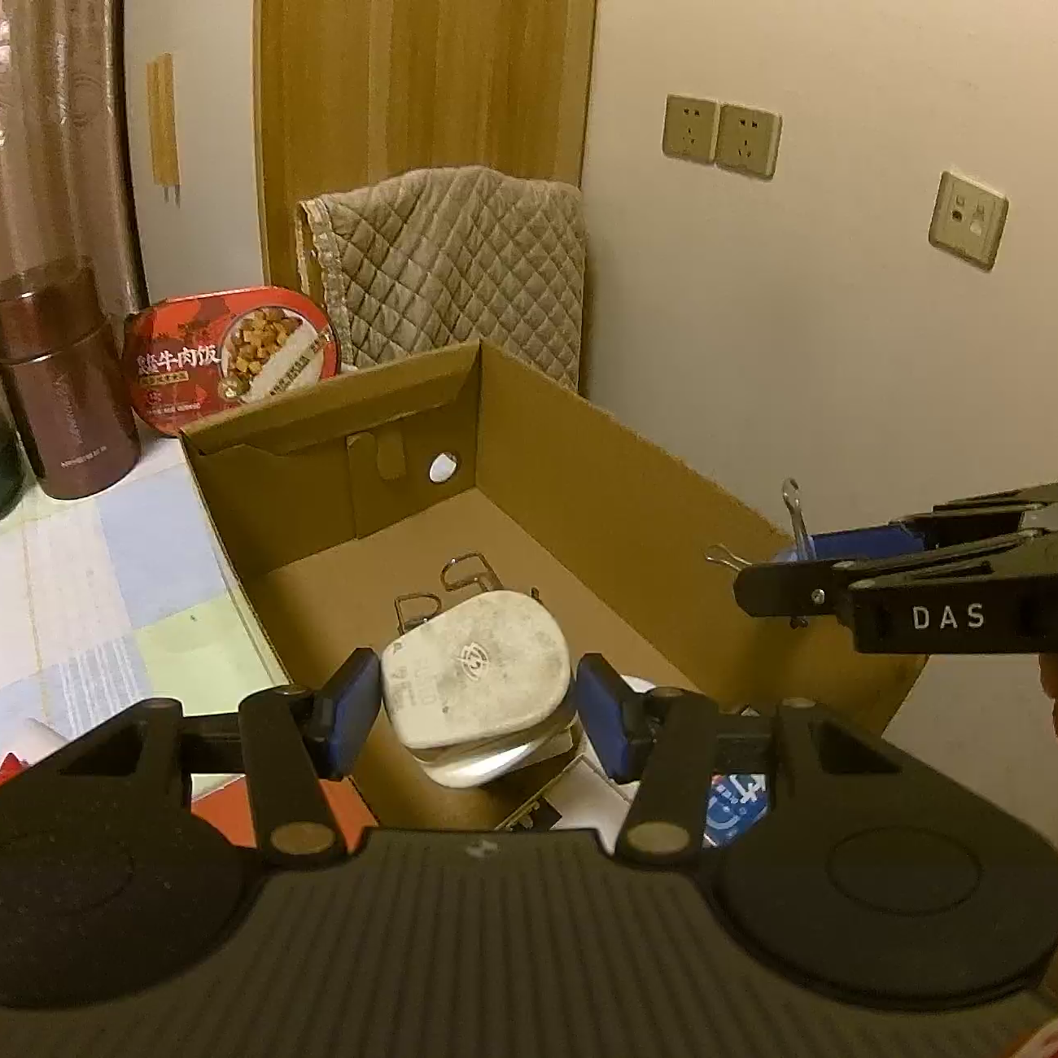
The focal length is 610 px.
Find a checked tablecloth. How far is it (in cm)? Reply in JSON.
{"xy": [50, 585], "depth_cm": 37.5}
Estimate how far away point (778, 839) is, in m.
0.056
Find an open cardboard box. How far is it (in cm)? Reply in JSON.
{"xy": [601, 456], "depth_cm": 34.9}
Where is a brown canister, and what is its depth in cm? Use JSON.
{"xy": [60, 390], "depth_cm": 40.1}
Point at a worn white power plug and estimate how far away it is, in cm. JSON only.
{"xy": [476, 683], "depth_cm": 14.5}
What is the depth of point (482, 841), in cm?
6.1
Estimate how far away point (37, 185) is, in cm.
86.5
